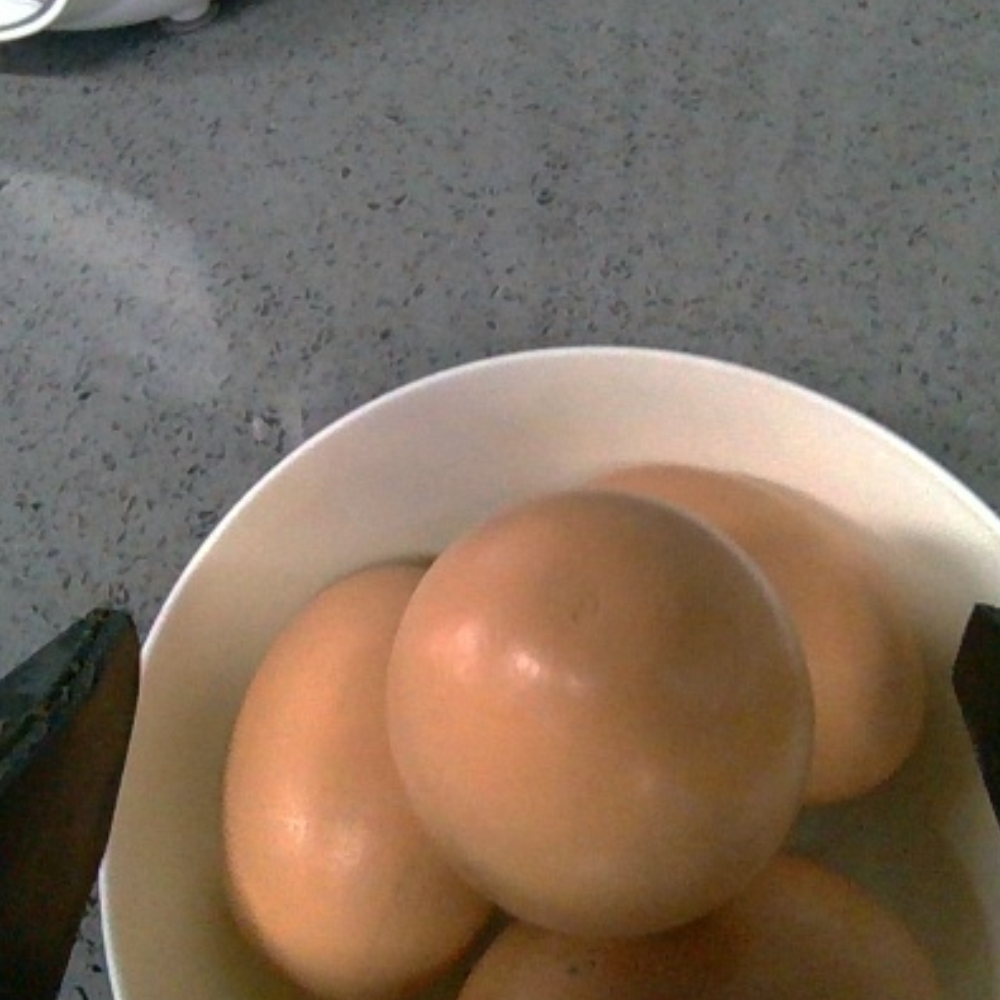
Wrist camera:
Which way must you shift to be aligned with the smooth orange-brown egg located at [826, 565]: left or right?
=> right
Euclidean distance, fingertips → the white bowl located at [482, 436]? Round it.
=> 2 in
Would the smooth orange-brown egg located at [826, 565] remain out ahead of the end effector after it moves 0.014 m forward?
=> yes
